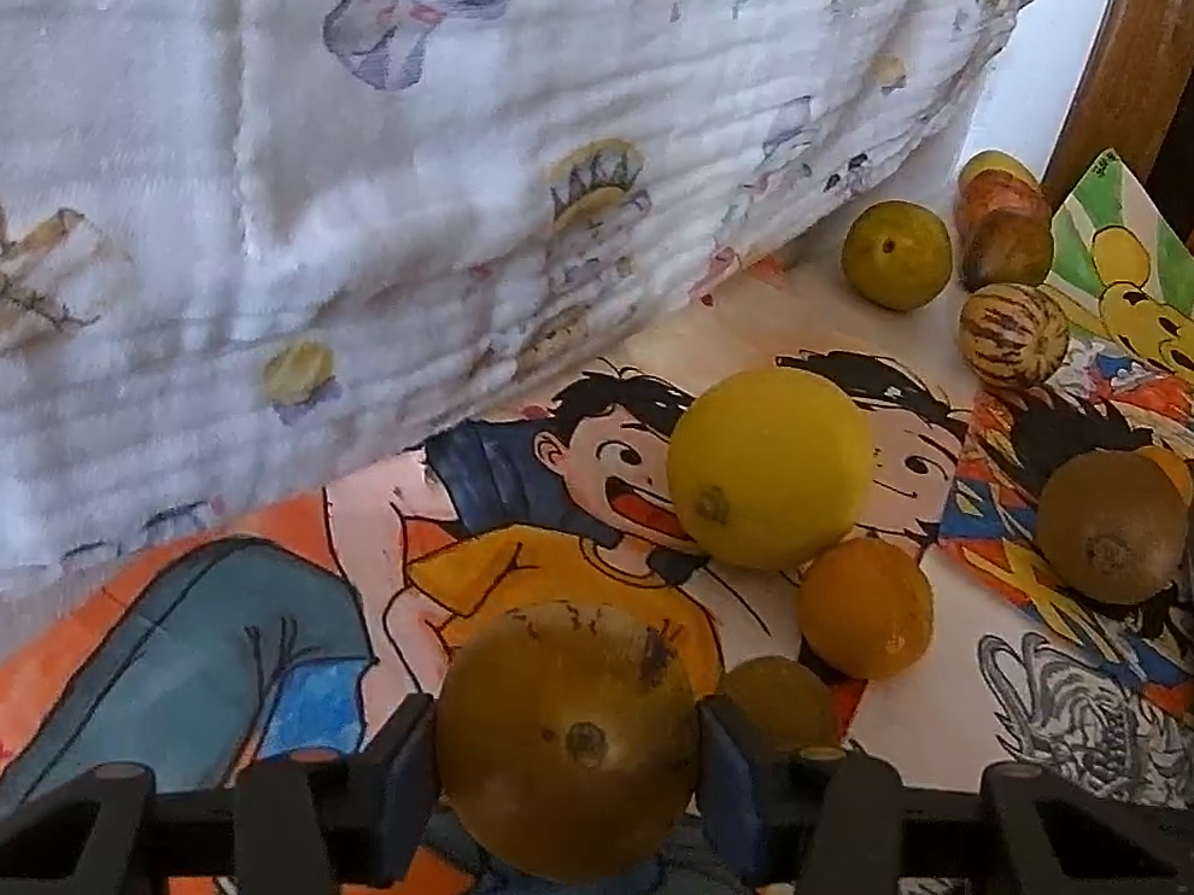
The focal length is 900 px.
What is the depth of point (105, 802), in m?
0.083
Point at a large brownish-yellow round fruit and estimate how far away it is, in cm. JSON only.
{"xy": [1112, 519], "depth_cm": 25.4}
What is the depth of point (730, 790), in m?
0.114
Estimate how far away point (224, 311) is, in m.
0.131
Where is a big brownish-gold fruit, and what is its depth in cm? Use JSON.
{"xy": [562, 737], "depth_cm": 12.8}
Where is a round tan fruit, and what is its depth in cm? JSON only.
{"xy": [897, 252], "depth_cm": 38.9}
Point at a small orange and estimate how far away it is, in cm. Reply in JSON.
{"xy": [864, 590], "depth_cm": 21.7}
